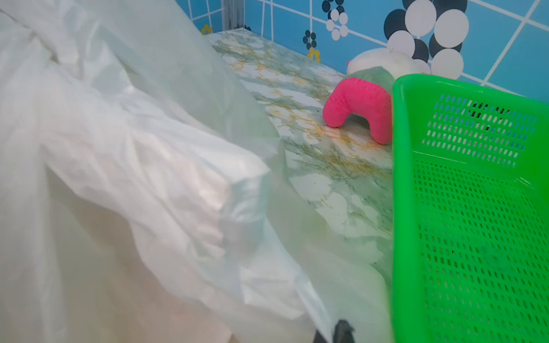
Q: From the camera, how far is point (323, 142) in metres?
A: About 0.388 meters.
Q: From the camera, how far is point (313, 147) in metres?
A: About 0.378 meters.
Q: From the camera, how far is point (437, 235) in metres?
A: About 0.276 meters.
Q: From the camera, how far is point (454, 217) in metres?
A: About 0.293 meters.
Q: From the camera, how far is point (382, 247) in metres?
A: About 0.268 meters.
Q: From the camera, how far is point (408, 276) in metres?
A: About 0.141 meters.
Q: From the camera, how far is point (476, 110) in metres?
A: About 0.332 meters.
